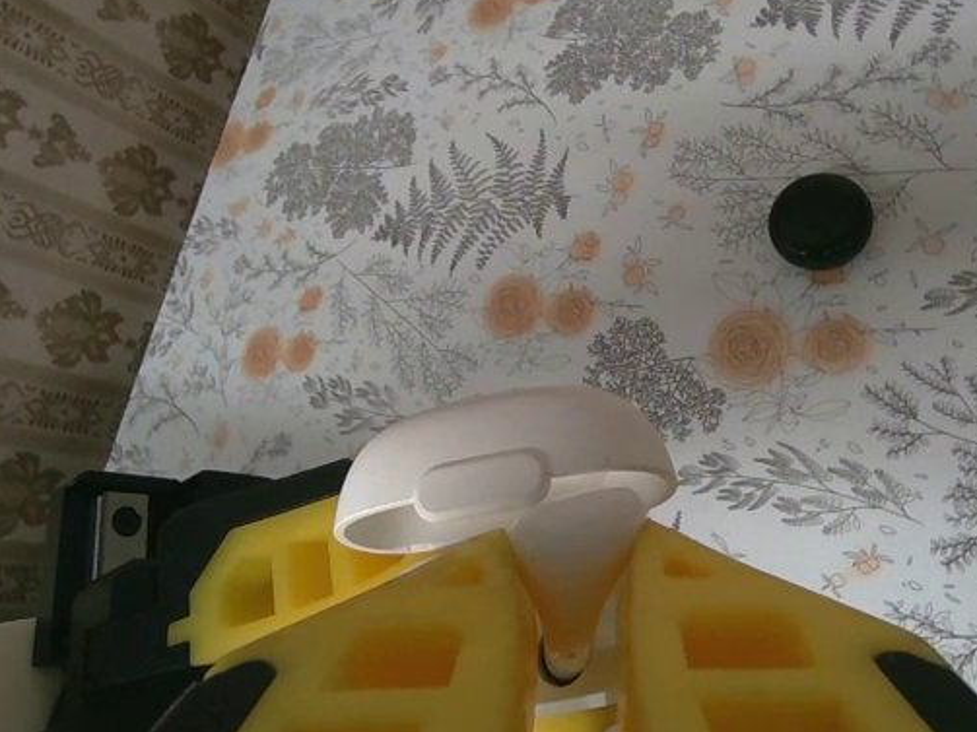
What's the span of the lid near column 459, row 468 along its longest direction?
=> About 43 millimetres.
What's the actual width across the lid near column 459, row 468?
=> About 17 millimetres.
